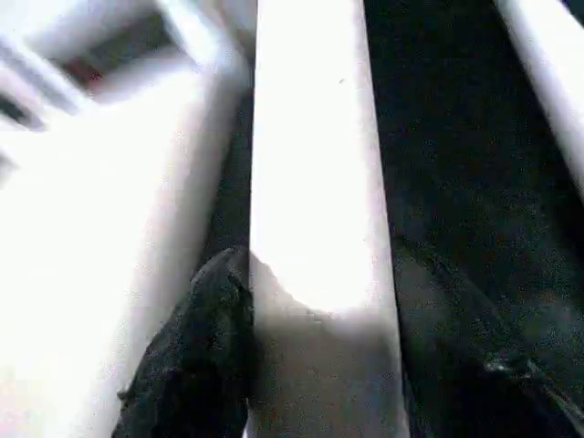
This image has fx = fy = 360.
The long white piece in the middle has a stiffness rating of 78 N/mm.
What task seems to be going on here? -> The gripper seems to be grasping or handling a long white piece, though the exact task isn't clear.
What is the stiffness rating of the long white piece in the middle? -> 78 N/mm
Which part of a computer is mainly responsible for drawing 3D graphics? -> The graphics card (GPU)
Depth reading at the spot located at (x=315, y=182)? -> Roughly 10.0 cm.
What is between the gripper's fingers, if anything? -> A long white bar-like object is between the dark fingers.
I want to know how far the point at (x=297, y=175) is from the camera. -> Roughly 10.2 cm.
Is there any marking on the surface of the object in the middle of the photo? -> Its surface is mostly plain, with a tiny dark speck near the top.
